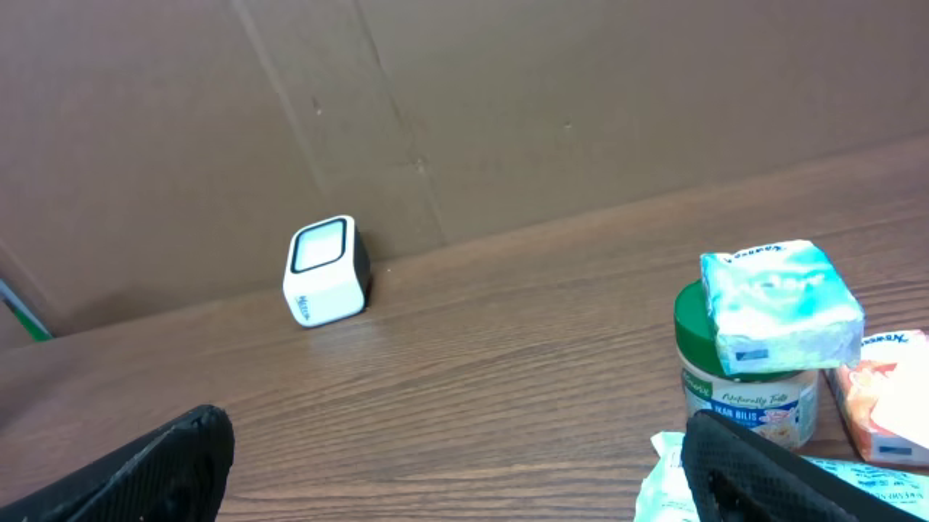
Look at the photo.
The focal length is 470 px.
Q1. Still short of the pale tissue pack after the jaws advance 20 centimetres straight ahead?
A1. Nope

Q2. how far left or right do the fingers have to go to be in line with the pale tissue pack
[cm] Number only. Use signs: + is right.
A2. +13.5

